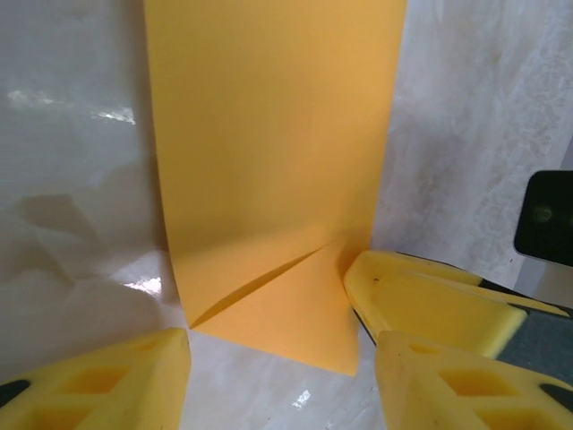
Question: What's the horizontal offset of the paper at [271, 90] from the tool tip in this view? Answer in centimetres. Use signs: + is right.
Answer: -0.3

Question: Give me the range from the camera to the paper at [271, 90]. Answer in centimetres.
Answer: 9.2

Question: As seen by the hand camera, should the hand move up or down to line up on the paper at [271, 90]?
Answer: up

